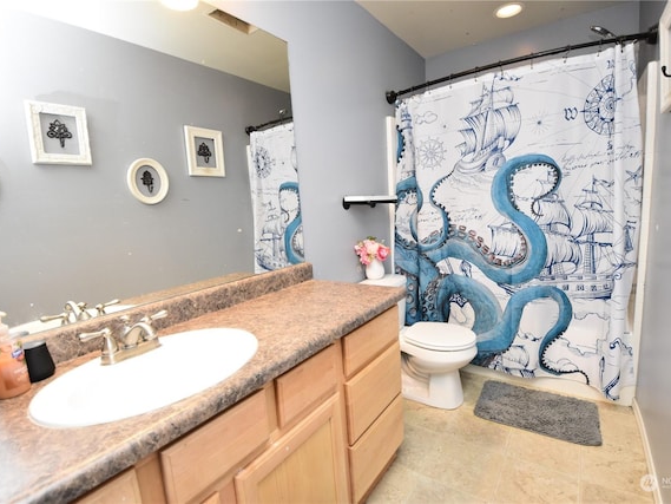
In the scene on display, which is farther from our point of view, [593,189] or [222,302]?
[593,189]

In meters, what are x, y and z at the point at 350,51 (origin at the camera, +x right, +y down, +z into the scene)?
(0.09, -1.17, 2.00)

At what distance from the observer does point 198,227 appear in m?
1.32

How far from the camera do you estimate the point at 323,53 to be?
1.82m

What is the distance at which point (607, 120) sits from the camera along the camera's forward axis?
171cm

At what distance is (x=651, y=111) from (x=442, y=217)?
1139mm

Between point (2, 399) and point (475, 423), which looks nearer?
point (2, 399)

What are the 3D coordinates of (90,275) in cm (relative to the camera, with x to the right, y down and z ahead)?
(-73, 7, 106)

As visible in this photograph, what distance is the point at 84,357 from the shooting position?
0.99 metres

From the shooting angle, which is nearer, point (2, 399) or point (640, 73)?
point (2, 399)

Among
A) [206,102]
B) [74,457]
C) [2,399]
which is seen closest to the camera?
[74,457]

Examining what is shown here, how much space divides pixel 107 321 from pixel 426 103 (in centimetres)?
208

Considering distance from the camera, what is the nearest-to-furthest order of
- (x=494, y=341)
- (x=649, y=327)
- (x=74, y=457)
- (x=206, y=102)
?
1. (x=74, y=457)
2. (x=206, y=102)
3. (x=649, y=327)
4. (x=494, y=341)

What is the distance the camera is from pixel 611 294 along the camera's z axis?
69.8 inches

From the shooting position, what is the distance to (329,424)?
3.60 feet

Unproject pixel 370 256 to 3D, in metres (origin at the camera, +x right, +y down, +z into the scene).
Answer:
(0.22, 0.03, 2.10)

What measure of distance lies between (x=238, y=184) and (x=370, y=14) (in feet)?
4.97

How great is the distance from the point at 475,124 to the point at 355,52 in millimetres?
838

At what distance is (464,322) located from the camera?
2.25m

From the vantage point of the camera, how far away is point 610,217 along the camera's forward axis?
5.71ft

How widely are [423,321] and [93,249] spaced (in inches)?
75.9

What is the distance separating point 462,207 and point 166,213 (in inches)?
66.1

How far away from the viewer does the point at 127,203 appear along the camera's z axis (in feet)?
3.68
